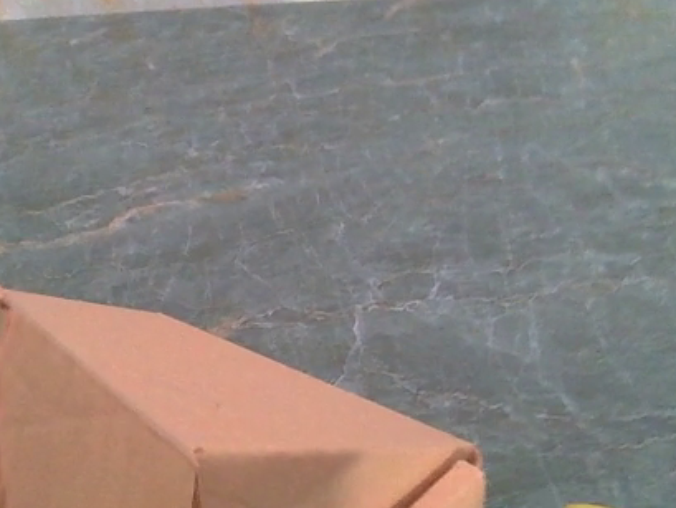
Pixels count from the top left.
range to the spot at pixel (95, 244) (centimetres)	34
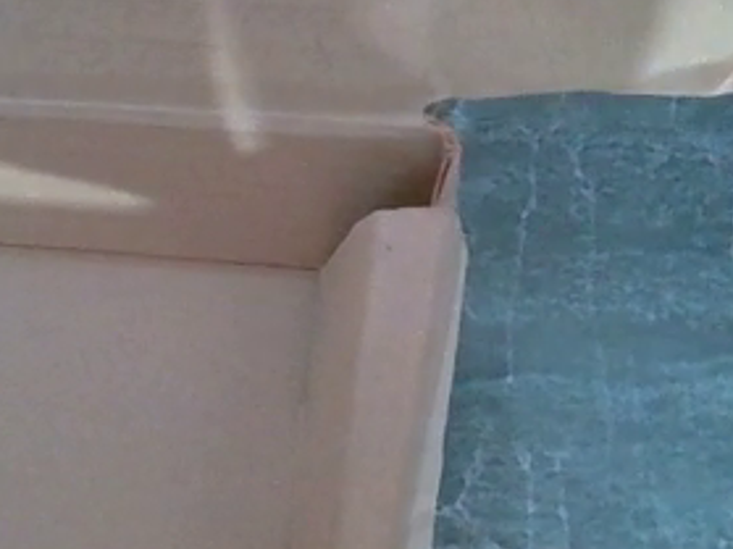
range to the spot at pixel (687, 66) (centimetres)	13
